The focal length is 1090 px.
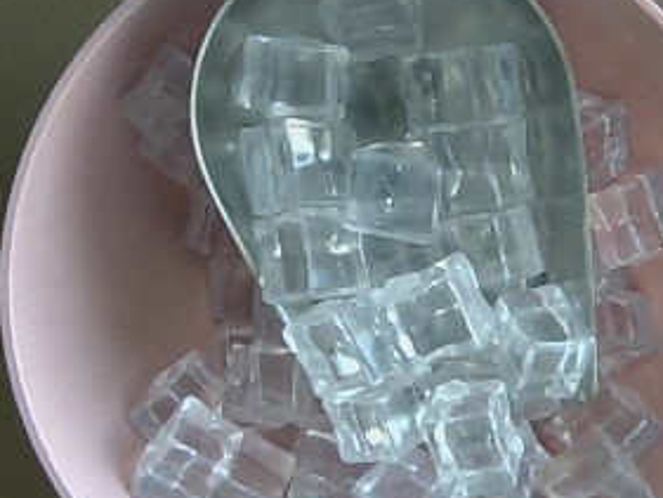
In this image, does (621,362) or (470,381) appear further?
(621,362)

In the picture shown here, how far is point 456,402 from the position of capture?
28.8cm

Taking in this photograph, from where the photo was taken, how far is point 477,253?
0.289 m

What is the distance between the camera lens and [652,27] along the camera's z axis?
0.282m

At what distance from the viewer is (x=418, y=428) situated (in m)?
0.290

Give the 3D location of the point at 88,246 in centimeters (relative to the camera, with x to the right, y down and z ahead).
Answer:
(-6.9, -0.1, 31.6)

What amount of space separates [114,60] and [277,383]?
100 millimetres

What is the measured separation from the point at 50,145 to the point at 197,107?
39mm

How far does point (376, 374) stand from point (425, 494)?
0.036 meters

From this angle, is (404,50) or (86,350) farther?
(86,350)

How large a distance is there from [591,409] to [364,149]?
0.099 meters

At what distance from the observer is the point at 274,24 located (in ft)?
0.922

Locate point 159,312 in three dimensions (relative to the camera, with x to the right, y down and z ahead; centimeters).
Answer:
(-5.4, 2.0, 35.1)

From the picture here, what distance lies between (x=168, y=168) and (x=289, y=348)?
0.067 meters

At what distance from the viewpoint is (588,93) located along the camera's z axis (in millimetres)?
328

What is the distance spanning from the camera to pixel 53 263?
0.986ft

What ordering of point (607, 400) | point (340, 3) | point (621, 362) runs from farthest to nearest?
point (621, 362) > point (607, 400) > point (340, 3)

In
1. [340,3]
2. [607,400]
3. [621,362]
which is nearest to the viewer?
[340,3]

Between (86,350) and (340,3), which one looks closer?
(340,3)

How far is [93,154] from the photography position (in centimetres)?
30.7

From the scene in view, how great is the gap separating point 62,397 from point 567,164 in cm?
14.8

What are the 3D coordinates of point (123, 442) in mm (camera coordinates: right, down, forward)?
(-59, 55, 318)

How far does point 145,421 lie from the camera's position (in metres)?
0.325
